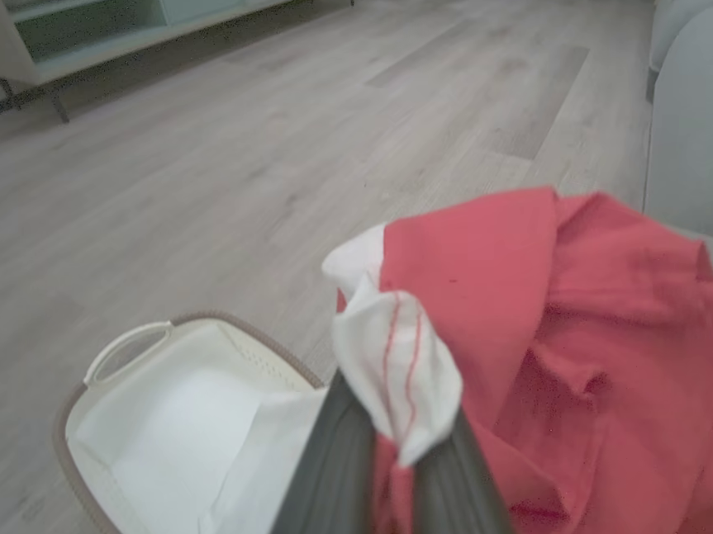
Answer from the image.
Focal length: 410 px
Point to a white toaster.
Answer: I can't see the white toaster here.
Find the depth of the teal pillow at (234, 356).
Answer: I don't see a teal pillow.
Camera distance of the point at (163, 328)?
Answer: About 54.9 cm.
Tell me the distance from the camera to the point at (470, 30).
Answer: It's about 210.2 cm away.
Where in the image do you see a red garment, and how far from the camera (in centimetres)?
Answer: (602, 340), 12.2 cm
Tell me the distance from the viewpoint to the white basket at (125, 342).
Answer: Roughly 52.3 cm from the viewpoint.
